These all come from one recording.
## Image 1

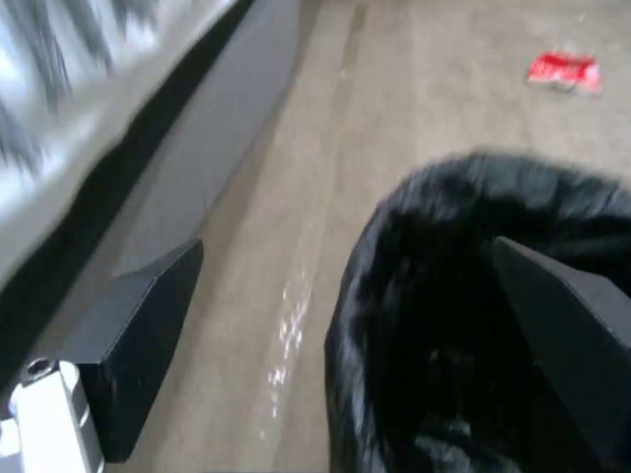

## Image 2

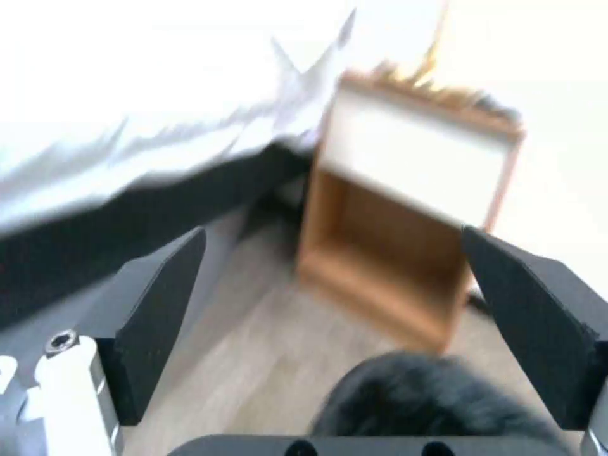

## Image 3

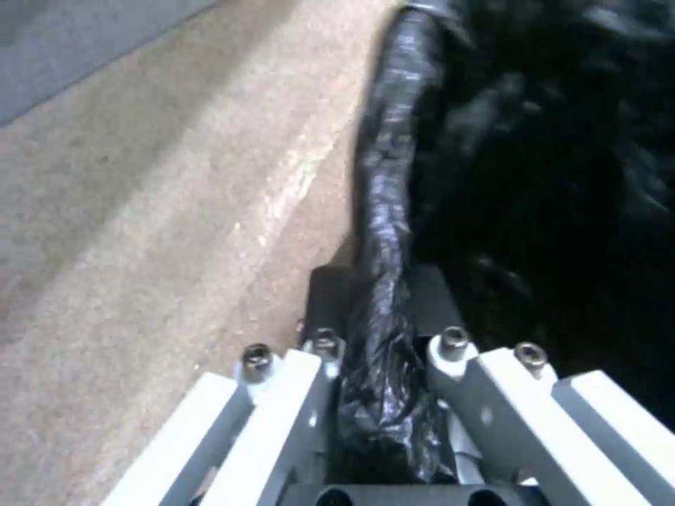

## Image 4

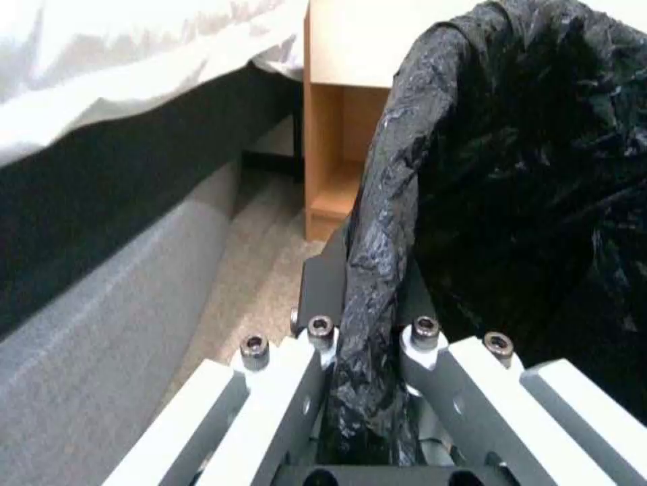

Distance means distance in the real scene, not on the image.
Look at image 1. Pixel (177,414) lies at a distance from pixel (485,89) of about eighty-six centimetres.
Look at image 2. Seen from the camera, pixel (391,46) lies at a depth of sixty-two centimetres.
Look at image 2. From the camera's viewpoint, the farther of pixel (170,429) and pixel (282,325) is pixel (282,325).
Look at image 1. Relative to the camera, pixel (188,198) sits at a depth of fifty-five centimetres.
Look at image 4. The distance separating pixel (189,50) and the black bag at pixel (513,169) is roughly thirty-four centimetres.
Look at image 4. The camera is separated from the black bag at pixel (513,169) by seventeen centimetres.
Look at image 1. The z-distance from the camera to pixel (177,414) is forty-three centimetres.
